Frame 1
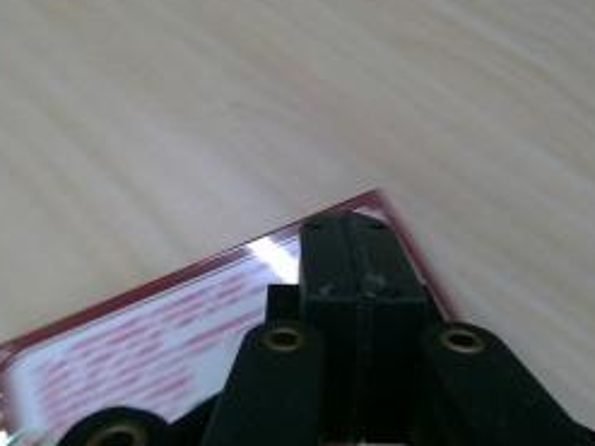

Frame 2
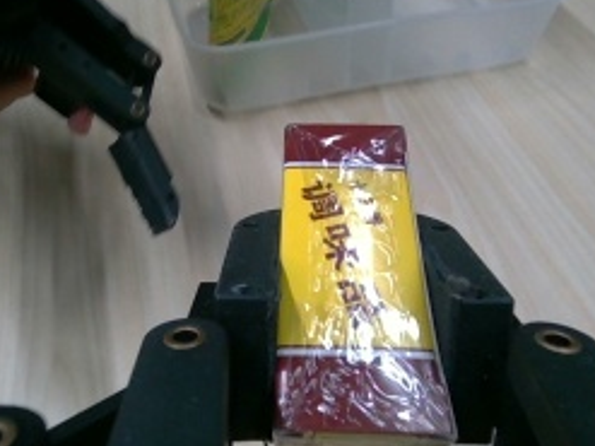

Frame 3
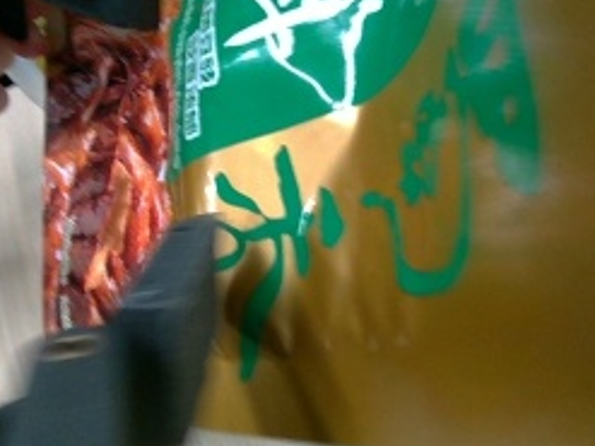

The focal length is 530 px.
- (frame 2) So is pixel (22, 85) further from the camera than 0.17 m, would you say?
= yes
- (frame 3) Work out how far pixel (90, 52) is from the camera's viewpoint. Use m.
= 0.173
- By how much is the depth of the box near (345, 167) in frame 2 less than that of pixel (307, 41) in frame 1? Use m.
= 0.116
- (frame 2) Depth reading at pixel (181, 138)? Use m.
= 0.293
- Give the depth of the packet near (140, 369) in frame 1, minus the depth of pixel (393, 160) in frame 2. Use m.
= 0.053
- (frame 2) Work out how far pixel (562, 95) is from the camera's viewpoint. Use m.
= 0.319
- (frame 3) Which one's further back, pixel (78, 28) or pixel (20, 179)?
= pixel (20, 179)
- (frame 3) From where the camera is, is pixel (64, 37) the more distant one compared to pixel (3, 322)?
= no
